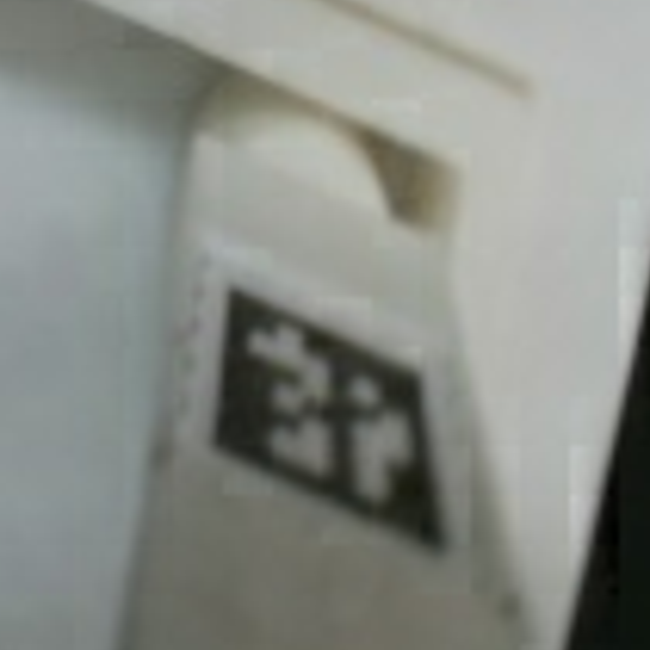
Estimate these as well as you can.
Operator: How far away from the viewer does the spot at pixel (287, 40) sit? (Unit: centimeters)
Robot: about 12.2 centimeters
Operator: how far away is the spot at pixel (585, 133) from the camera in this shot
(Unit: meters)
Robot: about 0.129 meters
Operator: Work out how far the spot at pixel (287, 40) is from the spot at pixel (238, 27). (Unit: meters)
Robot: about 0.006 meters
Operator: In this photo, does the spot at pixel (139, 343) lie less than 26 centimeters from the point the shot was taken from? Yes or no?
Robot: yes
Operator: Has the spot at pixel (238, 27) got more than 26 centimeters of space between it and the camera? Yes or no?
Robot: no
